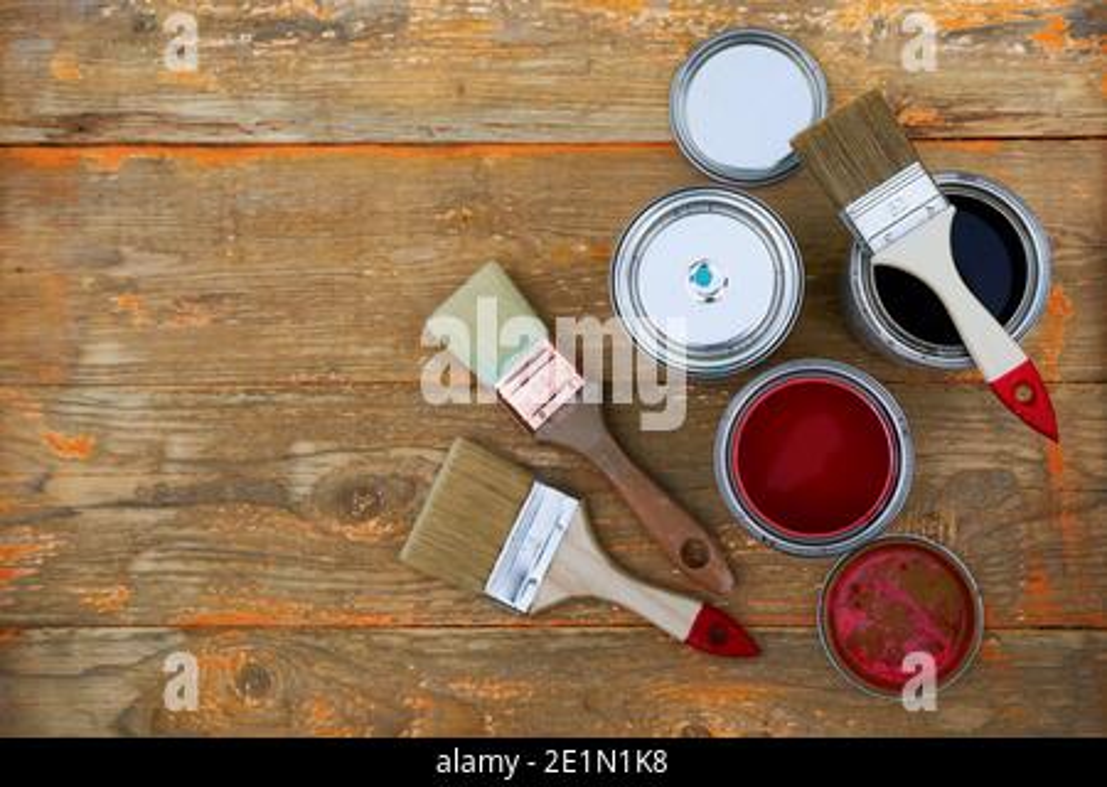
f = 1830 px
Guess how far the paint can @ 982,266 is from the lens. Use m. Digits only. 0.990
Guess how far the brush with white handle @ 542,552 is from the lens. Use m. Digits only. 1.042
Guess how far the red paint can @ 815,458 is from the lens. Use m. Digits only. 1.012
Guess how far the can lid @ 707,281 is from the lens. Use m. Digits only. 1.022
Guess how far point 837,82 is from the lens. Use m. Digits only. 1.065
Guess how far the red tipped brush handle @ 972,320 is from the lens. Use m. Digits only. 0.960
